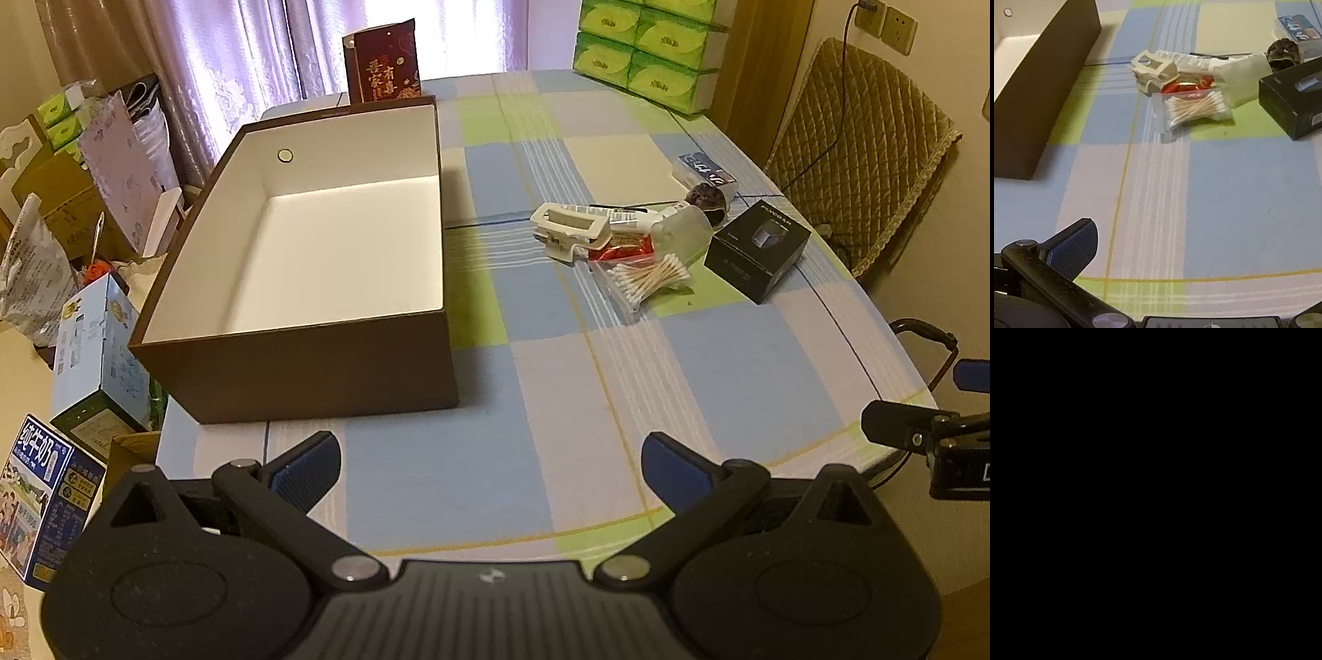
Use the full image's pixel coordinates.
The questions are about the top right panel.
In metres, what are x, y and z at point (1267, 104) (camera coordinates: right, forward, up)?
(0.131, 0.396, 0.072)

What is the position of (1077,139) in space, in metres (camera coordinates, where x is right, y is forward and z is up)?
(-0.103, 0.431, 0.030)

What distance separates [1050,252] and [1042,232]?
0.916 feet

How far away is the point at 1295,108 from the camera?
0.348 metres

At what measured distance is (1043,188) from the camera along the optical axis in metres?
0.390

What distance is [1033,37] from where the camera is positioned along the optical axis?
59.7 centimetres

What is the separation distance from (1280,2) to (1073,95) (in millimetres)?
410

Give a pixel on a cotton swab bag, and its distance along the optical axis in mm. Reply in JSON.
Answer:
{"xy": [1194, 109], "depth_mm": 403}

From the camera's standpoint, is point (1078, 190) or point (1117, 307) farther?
point (1078, 190)

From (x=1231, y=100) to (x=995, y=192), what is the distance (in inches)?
12.48

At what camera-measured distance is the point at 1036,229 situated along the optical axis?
1.171ft

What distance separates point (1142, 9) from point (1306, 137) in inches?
16.00

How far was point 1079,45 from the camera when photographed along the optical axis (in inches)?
19.93

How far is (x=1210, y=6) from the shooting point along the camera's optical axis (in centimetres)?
58.1

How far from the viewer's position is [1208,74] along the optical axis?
44.0 centimetres

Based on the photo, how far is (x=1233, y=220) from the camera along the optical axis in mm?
327

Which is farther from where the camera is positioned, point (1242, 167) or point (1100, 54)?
point (1100, 54)

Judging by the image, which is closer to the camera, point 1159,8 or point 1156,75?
point 1156,75
